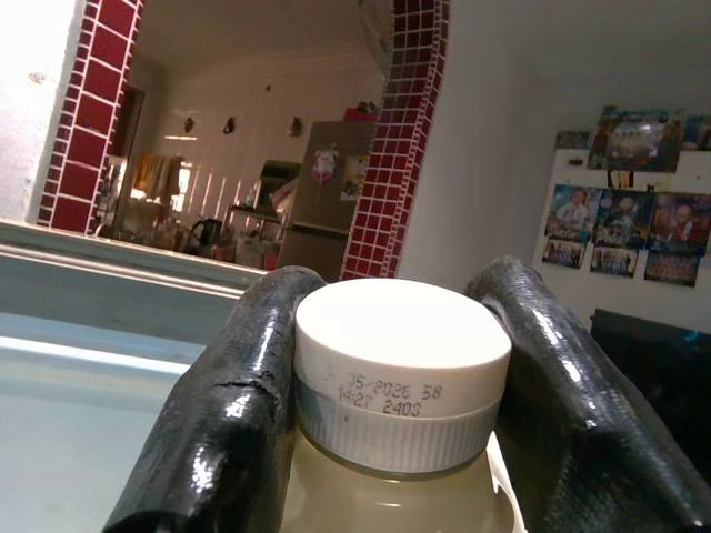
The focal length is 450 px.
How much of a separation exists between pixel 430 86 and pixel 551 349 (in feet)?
4.86

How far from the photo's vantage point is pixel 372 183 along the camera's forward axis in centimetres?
149.2

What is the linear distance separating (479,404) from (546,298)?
2.2 cm

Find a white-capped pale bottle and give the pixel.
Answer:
(397, 366)

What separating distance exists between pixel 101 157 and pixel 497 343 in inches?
31.16

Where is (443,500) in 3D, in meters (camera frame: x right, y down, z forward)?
(0.014, 0.036, 0.067)

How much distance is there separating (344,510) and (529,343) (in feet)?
0.12

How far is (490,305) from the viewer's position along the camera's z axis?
8.1 cm

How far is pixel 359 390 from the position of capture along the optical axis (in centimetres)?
6.3

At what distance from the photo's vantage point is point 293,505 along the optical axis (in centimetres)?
7.2

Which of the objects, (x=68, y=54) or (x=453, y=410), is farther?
(x=68, y=54)

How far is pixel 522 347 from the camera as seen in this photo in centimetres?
6.9

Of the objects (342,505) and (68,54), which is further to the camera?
(68,54)

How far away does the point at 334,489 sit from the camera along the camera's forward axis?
6.7 centimetres

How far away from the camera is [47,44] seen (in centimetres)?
64.2

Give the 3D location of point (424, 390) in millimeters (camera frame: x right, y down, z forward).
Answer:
(10, 18, 61)

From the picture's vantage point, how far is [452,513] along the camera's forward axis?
0.223ft
